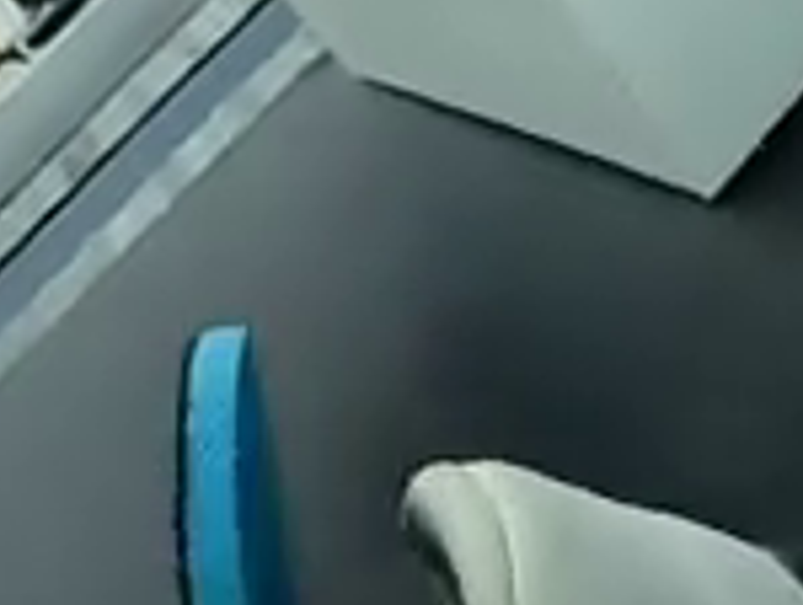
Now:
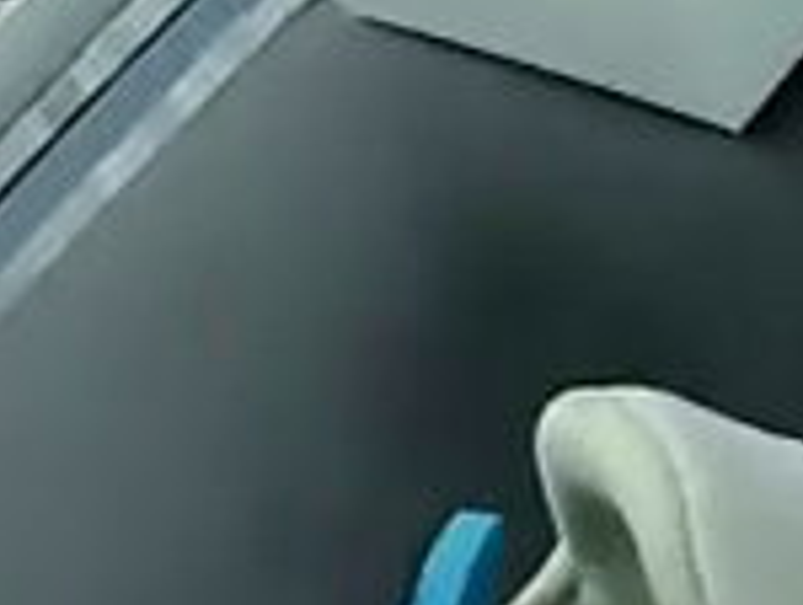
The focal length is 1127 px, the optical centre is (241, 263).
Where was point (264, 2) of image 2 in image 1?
[273, 63]
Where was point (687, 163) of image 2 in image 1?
[662, 229]
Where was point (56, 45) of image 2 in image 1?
[78, 99]
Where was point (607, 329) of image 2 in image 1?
[582, 395]
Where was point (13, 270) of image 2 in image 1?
[24, 322]
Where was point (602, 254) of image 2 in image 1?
[573, 320]
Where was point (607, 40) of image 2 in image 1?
[583, 106]
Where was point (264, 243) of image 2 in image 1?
[259, 303]
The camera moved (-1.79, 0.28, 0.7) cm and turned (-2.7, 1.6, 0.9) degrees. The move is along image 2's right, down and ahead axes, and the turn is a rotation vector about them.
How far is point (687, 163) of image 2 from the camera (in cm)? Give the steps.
In image 1: (662, 229)
Lens distortion: too large to triangulate
Depth ≈ 33.7 cm
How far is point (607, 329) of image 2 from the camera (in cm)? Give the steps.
In image 1: (582, 395)
Lens distortion: too large to triangulate
Depth ≈ 31.4 cm
